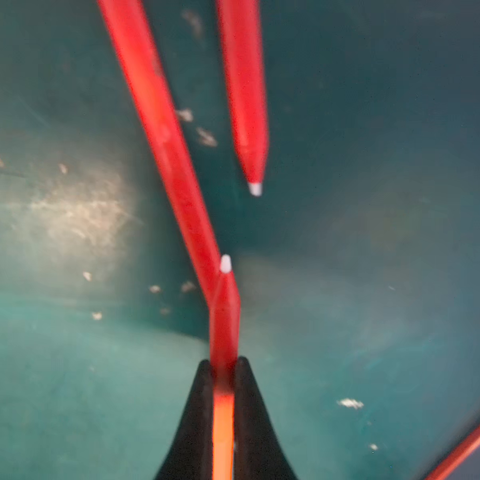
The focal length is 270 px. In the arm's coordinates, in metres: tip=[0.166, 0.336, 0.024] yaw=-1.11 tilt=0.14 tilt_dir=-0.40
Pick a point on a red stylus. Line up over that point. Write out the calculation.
Red stylus: pixel (224, 315)
Spot straight below the gripper: (219, 378)
Error right in the image: about 0.001 m
Error up in the image: about 0.025 m
Image right, in the arm's axes = (cos(yaw), sin(yaw)) = (cos(-1.11), sin(-1.11)) = (0.445, -0.896)
Image up, in the arm's axes = (-sin(yaw), cos(yaw)) = (0.896, 0.445)
Move = error right * image right + error up * image up = 0.001 * (0.445, -0.896) + 0.025 * (0.896, 0.445) = (0.023, 0.010) m
Target = tip + move = (0.166, 0.336) + (0.023, 0.010) = (0.189, 0.346) m
Length of the move = sqrt(0.023^2 + 0.010^2) = 0.025 m
Already lined up (within 0.02 m)? 0.025 >= 0.02, so no
